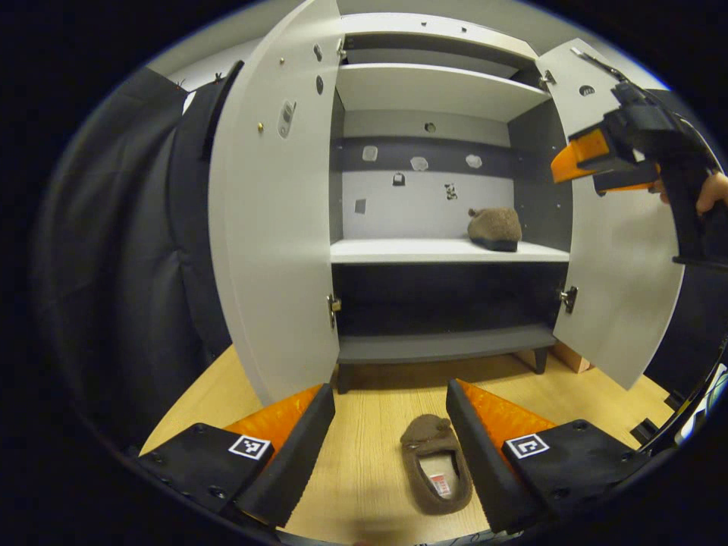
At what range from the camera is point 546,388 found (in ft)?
1.221

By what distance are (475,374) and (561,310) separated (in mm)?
264

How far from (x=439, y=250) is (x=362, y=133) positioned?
48.0 cm

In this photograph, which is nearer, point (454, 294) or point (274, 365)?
point (274, 365)

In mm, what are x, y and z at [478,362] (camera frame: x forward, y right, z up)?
(537, 290, -263)

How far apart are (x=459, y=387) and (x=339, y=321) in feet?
1.521

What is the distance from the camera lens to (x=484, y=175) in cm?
60.0

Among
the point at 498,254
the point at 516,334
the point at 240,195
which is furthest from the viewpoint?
the point at 516,334

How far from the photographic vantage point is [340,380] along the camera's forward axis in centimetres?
46.9

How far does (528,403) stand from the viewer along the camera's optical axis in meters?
0.348

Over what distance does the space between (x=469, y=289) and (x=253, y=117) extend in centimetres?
69.5

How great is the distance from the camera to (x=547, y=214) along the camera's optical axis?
44.1cm

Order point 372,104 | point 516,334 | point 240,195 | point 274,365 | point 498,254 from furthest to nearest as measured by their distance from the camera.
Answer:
point 372,104, point 516,334, point 498,254, point 274,365, point 240,195

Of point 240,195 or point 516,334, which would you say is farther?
point 516,334

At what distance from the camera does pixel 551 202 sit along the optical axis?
42.0 centimetres

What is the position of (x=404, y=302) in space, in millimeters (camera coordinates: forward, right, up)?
(668, 113, -93)

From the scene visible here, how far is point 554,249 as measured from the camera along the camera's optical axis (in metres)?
0.415

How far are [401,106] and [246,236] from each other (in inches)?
26.12

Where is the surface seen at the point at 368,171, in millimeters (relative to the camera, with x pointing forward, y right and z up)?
(631, 8, 324)

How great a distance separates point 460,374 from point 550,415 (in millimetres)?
254

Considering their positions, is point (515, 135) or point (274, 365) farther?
point (515, 135)

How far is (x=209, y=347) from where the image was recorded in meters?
0.884

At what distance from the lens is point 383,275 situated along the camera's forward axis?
68.2 cm
